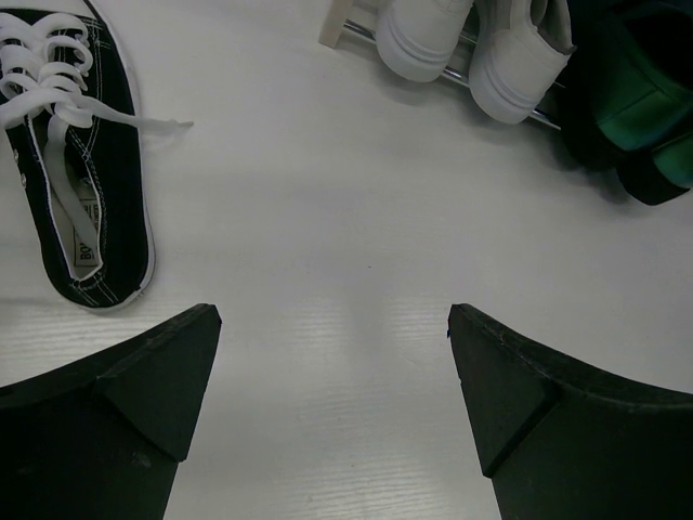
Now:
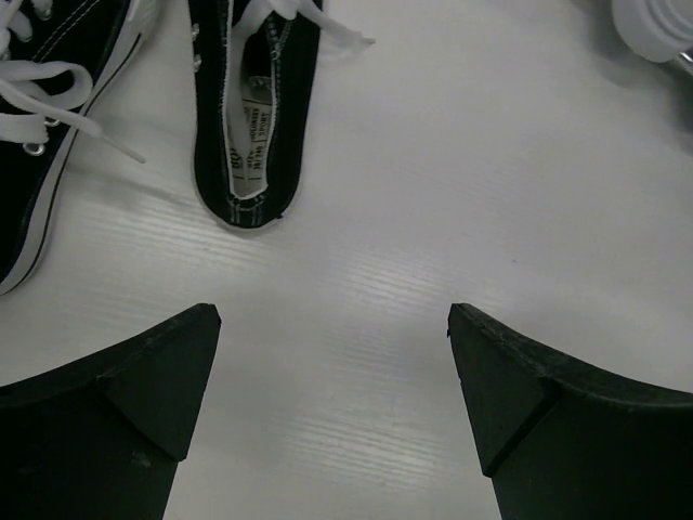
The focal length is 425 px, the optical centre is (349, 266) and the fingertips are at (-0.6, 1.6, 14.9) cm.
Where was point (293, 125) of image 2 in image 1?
[131, 208]
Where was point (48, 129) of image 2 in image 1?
out of view
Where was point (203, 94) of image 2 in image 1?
[35, 206]
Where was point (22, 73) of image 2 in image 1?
out of view
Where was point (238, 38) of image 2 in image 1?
[54, 152]
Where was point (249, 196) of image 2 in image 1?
[88, 276]
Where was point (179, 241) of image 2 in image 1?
[52, 337]
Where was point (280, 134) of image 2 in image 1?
[110, 220]
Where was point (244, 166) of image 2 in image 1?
[95, 255]
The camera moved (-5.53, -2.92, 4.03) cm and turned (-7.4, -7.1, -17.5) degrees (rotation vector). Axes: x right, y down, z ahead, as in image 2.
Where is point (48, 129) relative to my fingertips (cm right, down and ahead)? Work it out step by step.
Same point in image 1: out of view, so can't triangulate
Estimated depth ≈ 21.1 cm
Right of the camera ≈ -15.2 cm
Down from the camera ≈ -6.9 cm
Offset = (right, down, depth) - fingertips = (-15.2, -6.9, 21.1) - (-0.6, 1.6, 14.9) = (-14.6, -8.5, 6.2) cm
If I closed now, would that point be between the fingertips? no
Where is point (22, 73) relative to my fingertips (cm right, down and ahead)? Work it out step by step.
Same point in image 1: out of view, so can't triangulate
Estimated depth ≈ 17.5 cm
Right of the camera ≈ -13.7 cm
Down from the camera ≈ -8.0 cm
Offset = (right, down, depth) - fingertips = (-13.7, -8.0, 17.5) - (-0.6, 1.6, 14.9) = (-13.1, -9.6, 2.6) cm
If I closed now, would that point be between the fingertips? no
